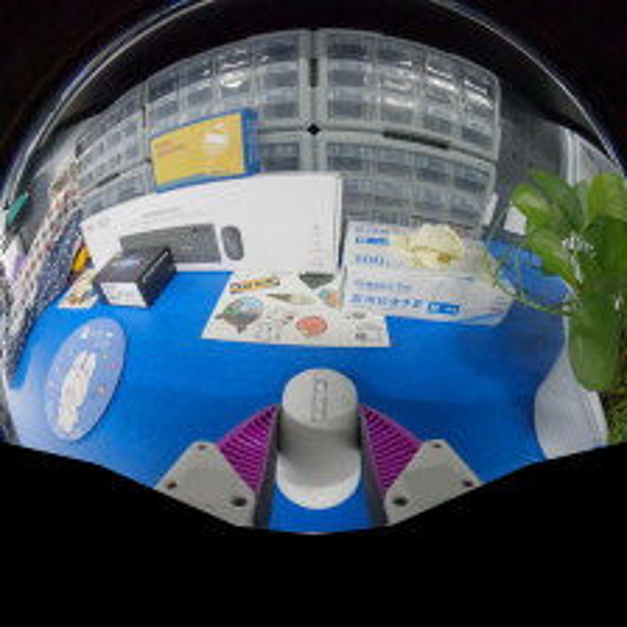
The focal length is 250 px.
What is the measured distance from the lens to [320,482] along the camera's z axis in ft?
0.422

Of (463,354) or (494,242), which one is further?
(494,242)

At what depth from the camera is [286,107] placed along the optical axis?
235 millimetres

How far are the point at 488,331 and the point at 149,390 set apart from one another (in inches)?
15.85

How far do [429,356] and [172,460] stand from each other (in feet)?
0.881

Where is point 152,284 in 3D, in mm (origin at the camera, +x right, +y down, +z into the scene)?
(-233, -41, 296)

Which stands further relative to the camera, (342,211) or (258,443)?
(342,211)

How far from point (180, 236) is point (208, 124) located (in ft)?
0.566

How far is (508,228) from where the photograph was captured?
0.424m

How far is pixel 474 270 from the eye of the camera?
23.8 cm

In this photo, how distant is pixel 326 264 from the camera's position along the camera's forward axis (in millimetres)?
329

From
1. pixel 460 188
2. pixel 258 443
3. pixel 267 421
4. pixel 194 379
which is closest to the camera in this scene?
pixel 258 443

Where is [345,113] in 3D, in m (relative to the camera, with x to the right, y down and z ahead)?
(0.041, -0.259, 0.235)

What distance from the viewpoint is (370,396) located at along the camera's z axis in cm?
20.6

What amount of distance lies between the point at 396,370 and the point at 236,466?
0.589 ft

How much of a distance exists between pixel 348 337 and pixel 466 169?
0.301 metres

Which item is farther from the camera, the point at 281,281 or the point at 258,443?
the point at 281,281

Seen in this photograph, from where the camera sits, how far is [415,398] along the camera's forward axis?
0.200 meters

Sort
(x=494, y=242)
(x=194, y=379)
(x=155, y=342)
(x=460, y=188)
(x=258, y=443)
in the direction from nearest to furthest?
(x=258, y=443) → (x=194, y=379) → (x=155, y=342) → (x=460, y=188) → (x=494, y=242)

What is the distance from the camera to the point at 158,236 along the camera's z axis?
12.40 inches

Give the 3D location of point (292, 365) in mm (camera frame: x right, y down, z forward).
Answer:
(-21, 51, 232)

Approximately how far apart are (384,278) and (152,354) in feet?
0.901

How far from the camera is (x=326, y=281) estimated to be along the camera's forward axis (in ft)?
1.078
